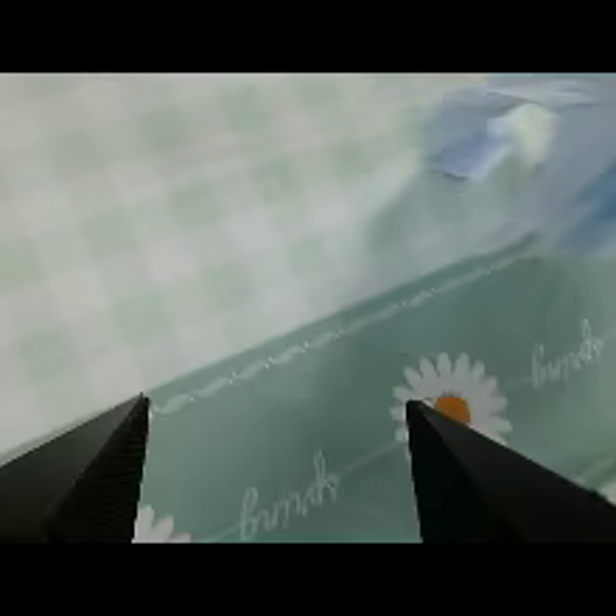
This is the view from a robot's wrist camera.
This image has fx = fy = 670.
Can you tell how far the surface at (432, 331) is from the camera? Answer: 61.7 centimetres
How far back from the lens is the surface at (329, 135)? Answer: 62.8 centimetres
Distance of the surface at (18, 340) from the lens? Answer: 50.2 centimetres
Find the distance between the surface at (471, 264) and the camera. Answer: 64.7 centimetres
How far off is the surface at (149, 253) from the surface at (18, 340)? Answer: 12.3 centimetres
Depth of the surface at (191, 373) from the viewer? Answer: 53.8 centimetres
What distance is the surface at (267, 250) from the camera at? Answer: 58.4 centimetres
From this vantage point, how far off is the surface at (149, 253)? Answer: 55.0 centimetres
